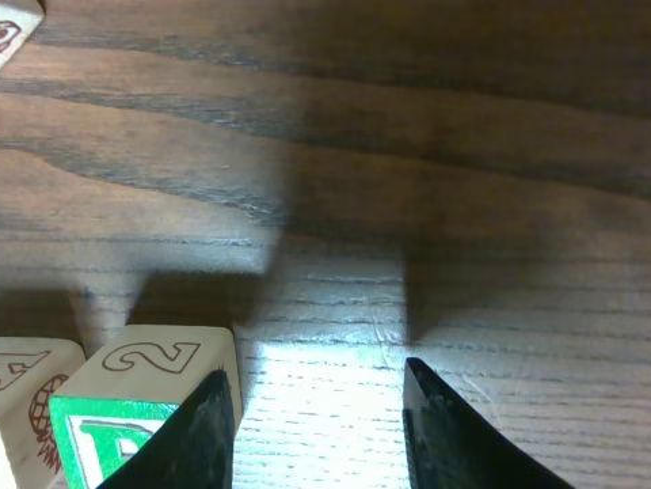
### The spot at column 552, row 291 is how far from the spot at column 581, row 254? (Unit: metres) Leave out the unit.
0.010

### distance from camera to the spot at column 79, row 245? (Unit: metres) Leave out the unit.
0.107

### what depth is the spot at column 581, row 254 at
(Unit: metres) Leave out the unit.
0.096

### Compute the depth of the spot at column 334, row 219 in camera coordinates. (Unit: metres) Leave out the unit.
0.099

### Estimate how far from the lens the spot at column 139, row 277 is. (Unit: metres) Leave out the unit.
0.108

